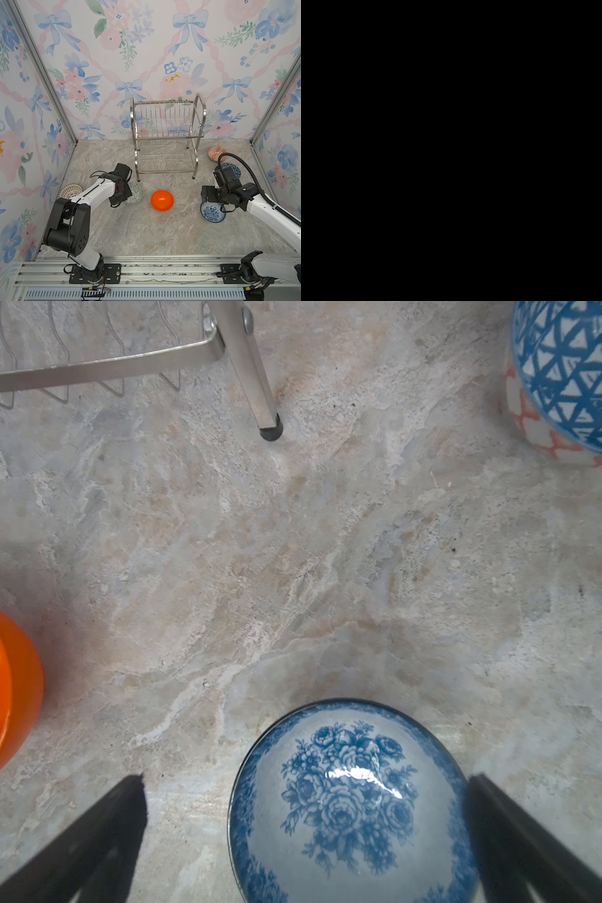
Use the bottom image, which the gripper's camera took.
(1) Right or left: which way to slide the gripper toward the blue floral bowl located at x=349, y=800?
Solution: In the photo, the blue floral bowl located at x=349, y=800 is found to the right of the gripper.
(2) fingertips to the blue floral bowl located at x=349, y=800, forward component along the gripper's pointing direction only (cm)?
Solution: Depth-wise, along the approach, the blue floral bowl located at x=349, y=800 lies in front of the fingers by 6.9 cm.
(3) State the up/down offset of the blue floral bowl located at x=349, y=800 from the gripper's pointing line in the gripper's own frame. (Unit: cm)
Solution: In the gripper frame, the vertical correction needed to align with the blue floral bowl located at x=349, y=800 is 10.4 cm down.
